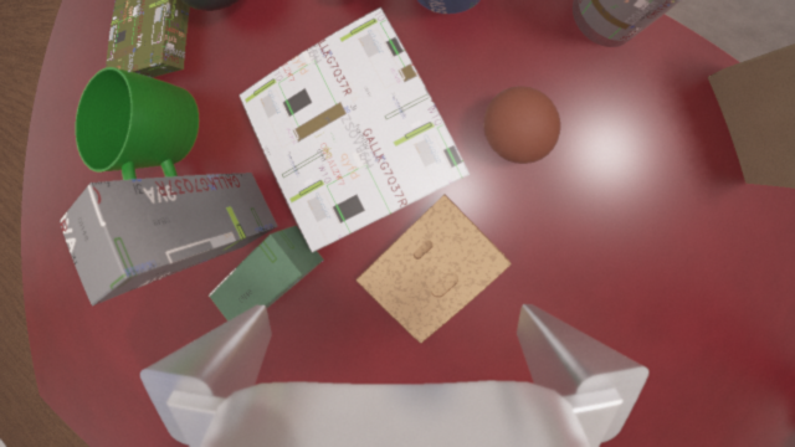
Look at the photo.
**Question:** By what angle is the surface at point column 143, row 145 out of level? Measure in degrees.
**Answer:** 88°.

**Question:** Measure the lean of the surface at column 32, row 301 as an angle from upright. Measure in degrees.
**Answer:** 90°.

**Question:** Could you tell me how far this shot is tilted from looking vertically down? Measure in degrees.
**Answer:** 13°.

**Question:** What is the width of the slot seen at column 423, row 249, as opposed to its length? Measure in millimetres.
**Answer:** 6 millimetres.

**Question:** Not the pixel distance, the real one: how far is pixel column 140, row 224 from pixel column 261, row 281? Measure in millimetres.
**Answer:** 94 millimetres.

